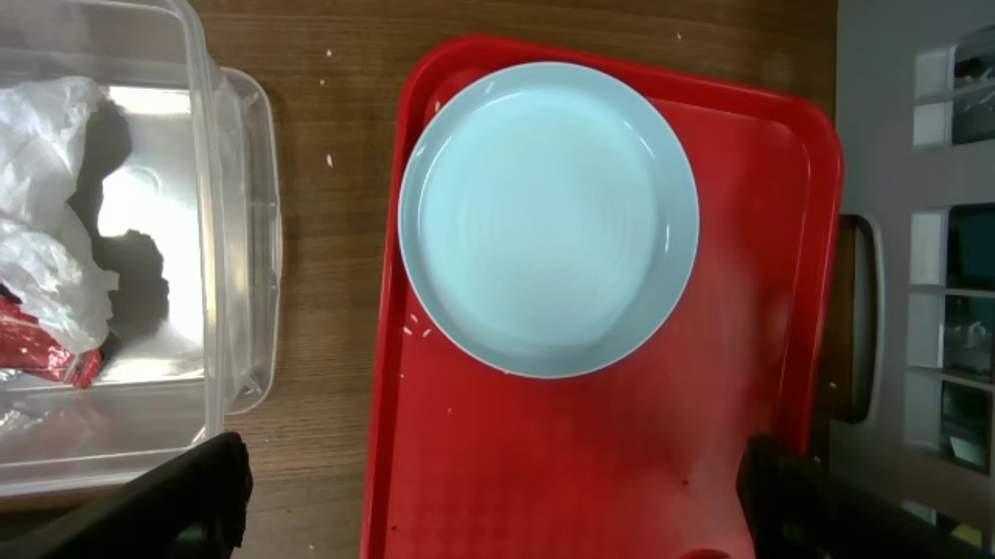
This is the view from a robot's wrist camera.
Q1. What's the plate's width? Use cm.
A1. 19.0

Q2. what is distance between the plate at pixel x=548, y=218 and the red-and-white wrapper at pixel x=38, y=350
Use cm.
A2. 27.9

